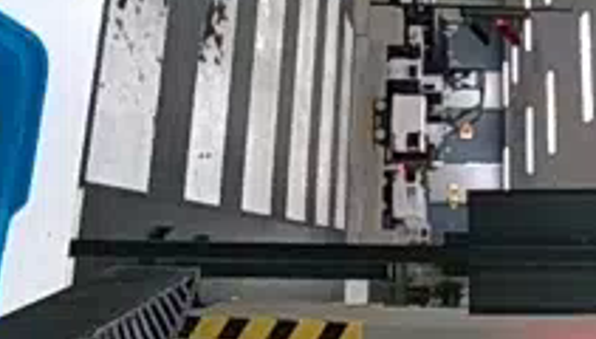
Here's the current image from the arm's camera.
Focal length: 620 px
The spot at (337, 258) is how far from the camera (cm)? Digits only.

164.5

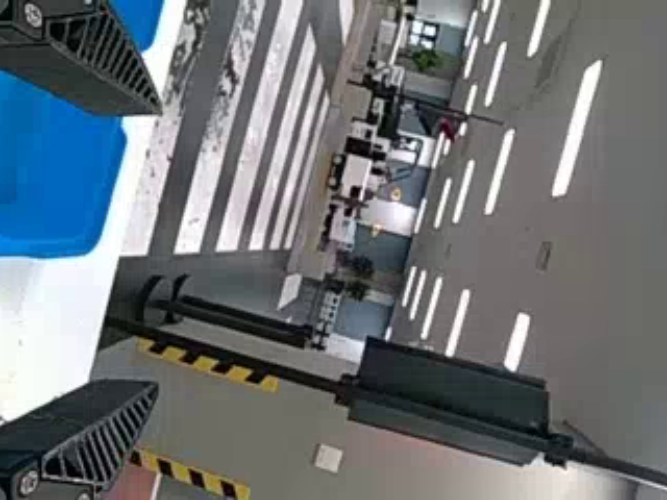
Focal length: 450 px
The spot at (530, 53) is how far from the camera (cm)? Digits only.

682.0

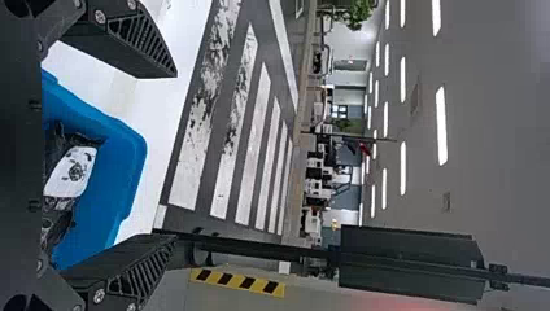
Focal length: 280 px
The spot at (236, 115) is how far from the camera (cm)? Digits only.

310.6

